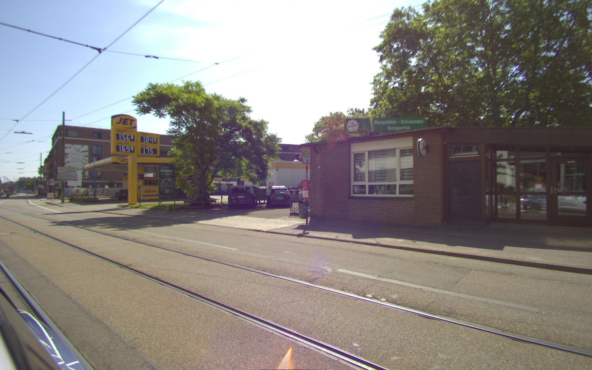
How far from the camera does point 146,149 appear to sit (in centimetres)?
2875

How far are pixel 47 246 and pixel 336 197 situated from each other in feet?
33.2

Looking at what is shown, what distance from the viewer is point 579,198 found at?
35.2 feet

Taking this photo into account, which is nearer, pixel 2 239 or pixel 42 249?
pixel 42 249

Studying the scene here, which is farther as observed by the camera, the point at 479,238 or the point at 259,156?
the point at 259,156

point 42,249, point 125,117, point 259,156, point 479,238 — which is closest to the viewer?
point 42,249

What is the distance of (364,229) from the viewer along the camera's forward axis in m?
11.0

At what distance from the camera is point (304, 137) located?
257 feet

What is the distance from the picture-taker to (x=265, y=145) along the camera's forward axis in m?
23.6

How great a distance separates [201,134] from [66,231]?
8.58m

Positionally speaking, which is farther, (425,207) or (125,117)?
(125,117)

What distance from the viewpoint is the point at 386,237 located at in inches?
364

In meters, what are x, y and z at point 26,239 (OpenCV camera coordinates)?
(-8.22, 1.67, 9.55)

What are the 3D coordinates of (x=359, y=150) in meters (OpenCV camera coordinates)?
(2.87, -1.36, 12.96)

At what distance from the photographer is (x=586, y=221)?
9.36 meters

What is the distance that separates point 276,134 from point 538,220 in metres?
18.2

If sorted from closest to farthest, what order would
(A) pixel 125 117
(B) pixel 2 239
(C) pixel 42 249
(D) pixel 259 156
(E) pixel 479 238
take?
(C) pixel 42 249 < (E) pixel 479 238 < (B) pixel 2 239 < (D) pixel 259 156 < (A) pixel 125 117

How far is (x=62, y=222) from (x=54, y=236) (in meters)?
6.27

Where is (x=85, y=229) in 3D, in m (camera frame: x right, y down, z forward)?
(-7.98, 1.73, 11.93)

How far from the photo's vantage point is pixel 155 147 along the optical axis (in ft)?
96.3

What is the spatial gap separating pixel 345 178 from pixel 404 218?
300cm

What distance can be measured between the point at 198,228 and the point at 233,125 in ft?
49.1

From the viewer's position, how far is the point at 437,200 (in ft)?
35.3
